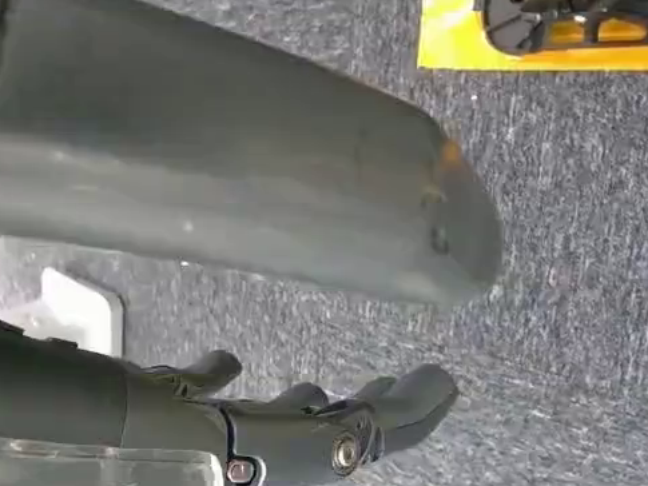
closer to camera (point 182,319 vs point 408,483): point 408,483
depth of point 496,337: 62.7 cm
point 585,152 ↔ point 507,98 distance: 9.5 cm
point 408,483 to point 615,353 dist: 30.7 cm
